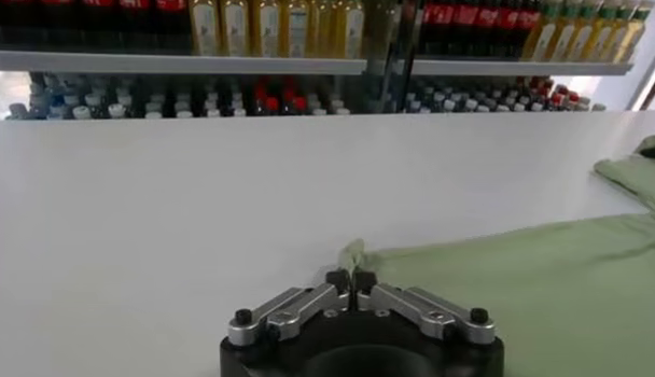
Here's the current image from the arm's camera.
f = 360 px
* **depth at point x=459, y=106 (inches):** 45.4
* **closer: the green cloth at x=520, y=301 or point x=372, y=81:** green cloth at x=520, y=301
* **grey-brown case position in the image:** Not in view
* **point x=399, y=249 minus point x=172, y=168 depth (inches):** -2.3
